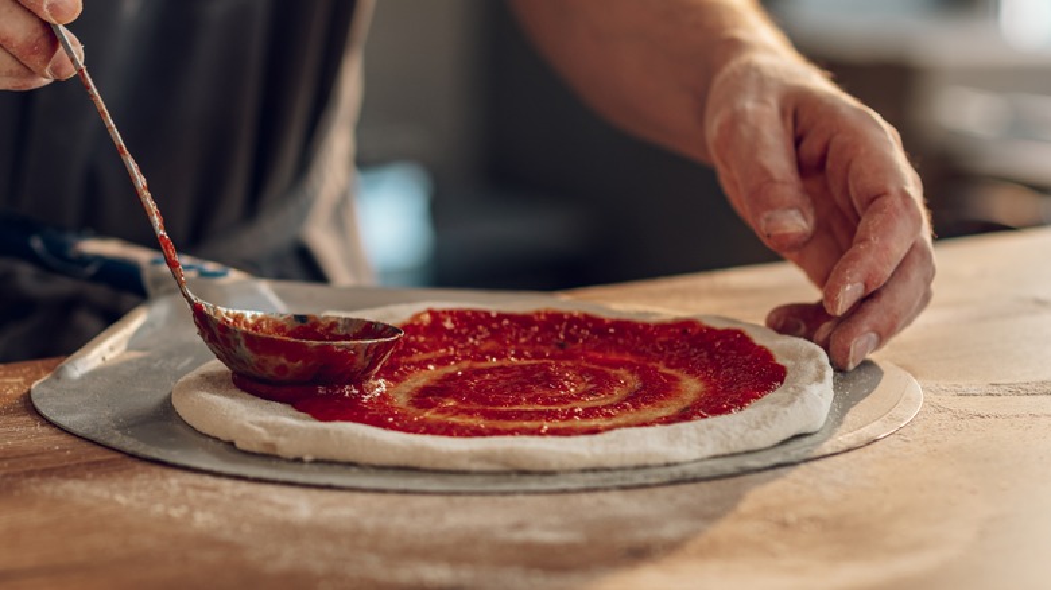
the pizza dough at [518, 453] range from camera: 64 centimeters
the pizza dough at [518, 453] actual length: 23 centimeters
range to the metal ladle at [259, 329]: 75 centimeters
